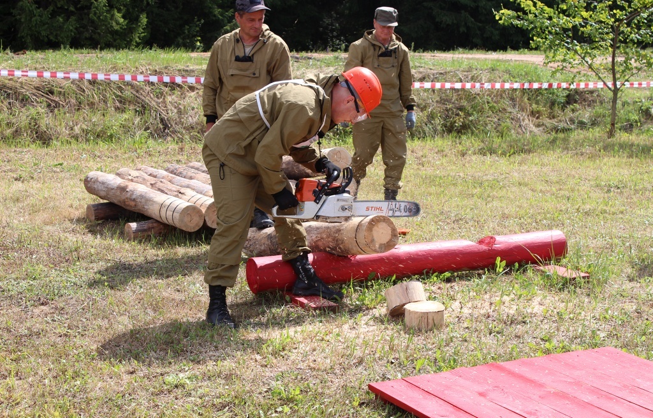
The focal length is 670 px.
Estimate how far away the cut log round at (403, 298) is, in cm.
482.0
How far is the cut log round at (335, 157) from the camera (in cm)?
777.3
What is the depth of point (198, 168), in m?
8.496
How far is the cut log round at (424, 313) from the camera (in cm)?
460.2
